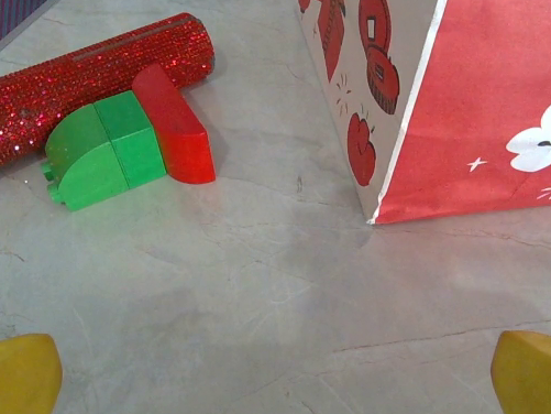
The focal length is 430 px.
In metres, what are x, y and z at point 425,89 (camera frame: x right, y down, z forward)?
(0.047, -0.037, 0.134)

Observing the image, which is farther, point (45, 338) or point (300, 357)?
point (300, 357)

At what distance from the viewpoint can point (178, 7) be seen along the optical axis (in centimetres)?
32.9

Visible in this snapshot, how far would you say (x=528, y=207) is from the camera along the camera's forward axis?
0.653ft

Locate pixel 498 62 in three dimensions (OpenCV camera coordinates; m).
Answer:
(0.066, -0.043, 0.126)

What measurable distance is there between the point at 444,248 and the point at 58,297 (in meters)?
0.161

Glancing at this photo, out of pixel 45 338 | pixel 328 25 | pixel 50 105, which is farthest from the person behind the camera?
pixel 328 25

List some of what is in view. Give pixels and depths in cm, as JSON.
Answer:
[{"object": "red glitter tube", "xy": [46, 94], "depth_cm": 20.2}, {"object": "bag", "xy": [475, 72], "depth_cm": 12.8}, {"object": "green-red block", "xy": [129, 143], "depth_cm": 19.0}]

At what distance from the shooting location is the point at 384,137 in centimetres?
16.3

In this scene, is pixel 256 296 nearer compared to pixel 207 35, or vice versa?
pixel 256 296

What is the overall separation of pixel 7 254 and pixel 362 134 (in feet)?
0.537

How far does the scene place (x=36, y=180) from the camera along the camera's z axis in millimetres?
212

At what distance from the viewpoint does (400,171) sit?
16.4 centimetres

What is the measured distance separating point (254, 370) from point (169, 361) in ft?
0.101

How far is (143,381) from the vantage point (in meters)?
0.152

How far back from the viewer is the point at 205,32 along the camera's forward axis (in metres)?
0.240

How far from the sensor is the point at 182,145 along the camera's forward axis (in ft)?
0.632

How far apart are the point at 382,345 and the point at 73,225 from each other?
143mm
